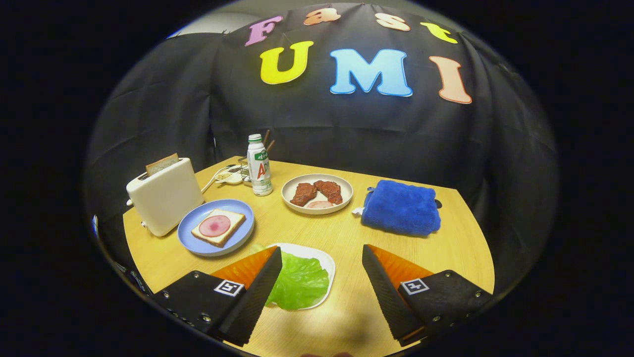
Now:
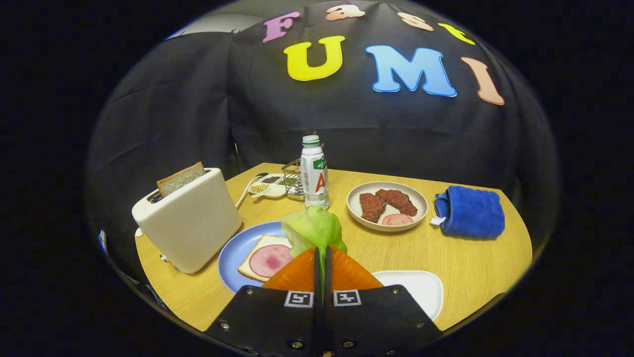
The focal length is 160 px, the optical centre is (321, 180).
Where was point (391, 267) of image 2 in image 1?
[299, 242]
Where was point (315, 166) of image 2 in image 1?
[256, 158]
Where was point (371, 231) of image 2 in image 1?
[295, 213]
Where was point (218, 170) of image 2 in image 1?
[187, 159]
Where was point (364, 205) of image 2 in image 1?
[297, 192]
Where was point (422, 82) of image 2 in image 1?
[377, 83]
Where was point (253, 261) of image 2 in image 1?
[202, 225]
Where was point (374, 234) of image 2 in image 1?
[296, 215]
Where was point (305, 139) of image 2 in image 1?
[250, 137]
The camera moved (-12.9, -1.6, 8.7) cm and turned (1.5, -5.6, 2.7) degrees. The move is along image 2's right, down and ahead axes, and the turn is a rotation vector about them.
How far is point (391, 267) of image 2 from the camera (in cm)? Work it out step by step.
Match in image 1: (299, 242)
Lens distortion: too large to triangulate
Depth ≈ 21.0 cm
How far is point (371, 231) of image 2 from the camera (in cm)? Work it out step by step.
Match in image 1: (295, 213)
Lens distortion: too large to triangulate
Depth ≈ 31.2 cm
